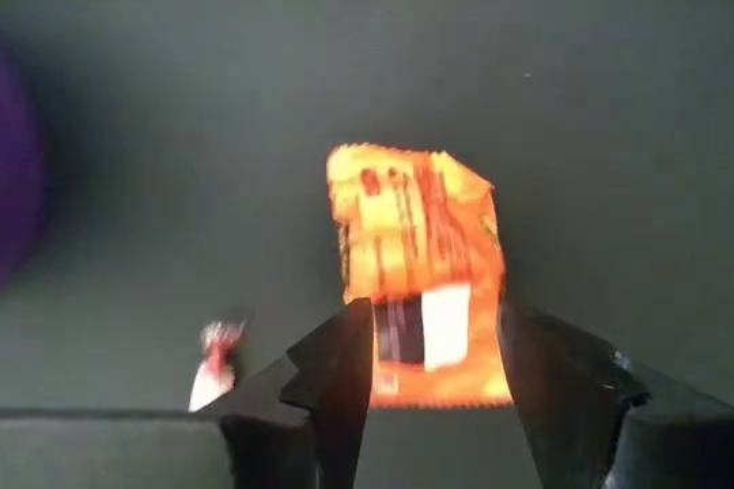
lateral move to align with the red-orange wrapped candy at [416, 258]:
Left by 0.4 centimeters.
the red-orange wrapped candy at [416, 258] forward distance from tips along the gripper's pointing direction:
2.5 centimeters.
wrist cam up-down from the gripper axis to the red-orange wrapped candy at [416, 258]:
Up by 0.9 centimeters.
